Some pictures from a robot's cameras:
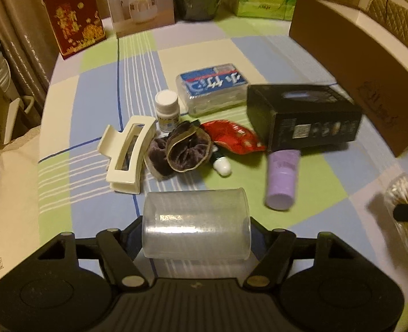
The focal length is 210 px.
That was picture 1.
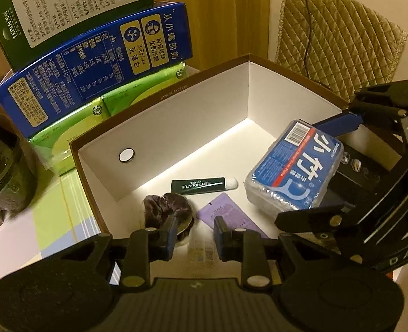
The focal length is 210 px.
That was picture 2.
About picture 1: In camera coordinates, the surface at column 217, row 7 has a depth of 38.7 centimetres.
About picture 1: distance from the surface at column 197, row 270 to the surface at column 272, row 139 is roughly 13.9 centimetres
